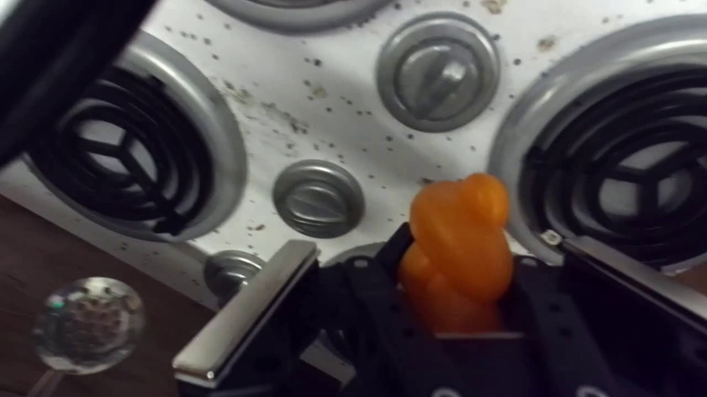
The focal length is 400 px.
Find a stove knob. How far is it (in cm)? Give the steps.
Position in the image: (438, 61)
Opposite edges: (378, 72), (499, 72)
Size in the image = 499 − 378 = 121 px
Physical size ≈ 5.3 cm
Distance from the camera = focal length × physical size / size in the image = 400 × 5.3 / 121 = 17.5 cm
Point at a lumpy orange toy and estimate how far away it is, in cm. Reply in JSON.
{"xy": [457, 261], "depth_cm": 11.7}
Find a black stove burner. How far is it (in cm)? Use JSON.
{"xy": [161, 196], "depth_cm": 23.4}
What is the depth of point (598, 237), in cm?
20.5
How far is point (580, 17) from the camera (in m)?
0.16
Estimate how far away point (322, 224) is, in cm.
23.9
